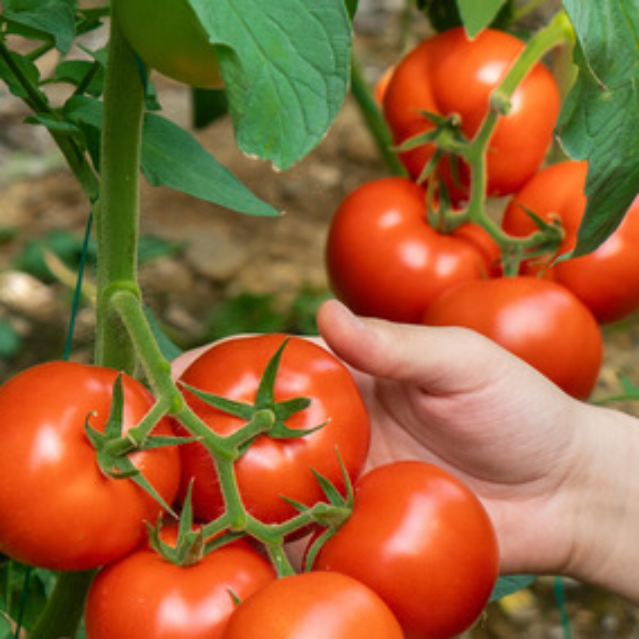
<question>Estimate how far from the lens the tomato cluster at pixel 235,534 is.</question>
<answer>75.8 cm.</answer>
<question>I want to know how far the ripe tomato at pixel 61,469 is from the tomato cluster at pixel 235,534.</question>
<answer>6.5 cm.</answer>
